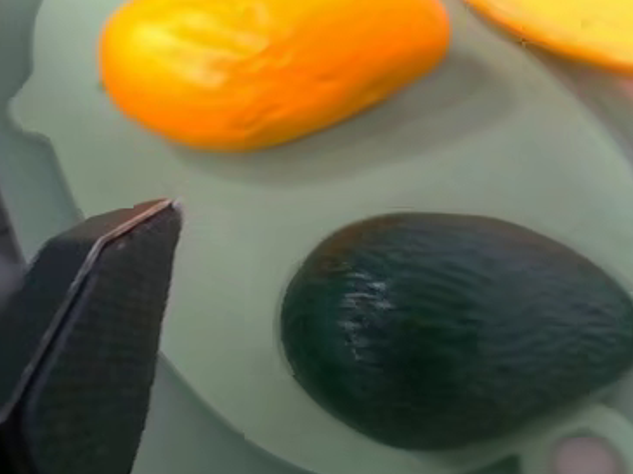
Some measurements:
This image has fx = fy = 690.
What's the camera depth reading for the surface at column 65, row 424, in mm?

66 mm

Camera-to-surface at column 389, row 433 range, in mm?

153 mm

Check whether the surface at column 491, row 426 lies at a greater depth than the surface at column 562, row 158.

nope

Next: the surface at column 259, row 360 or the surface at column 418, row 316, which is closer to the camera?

the surface at column 418, row 316

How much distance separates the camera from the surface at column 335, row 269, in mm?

155 mm

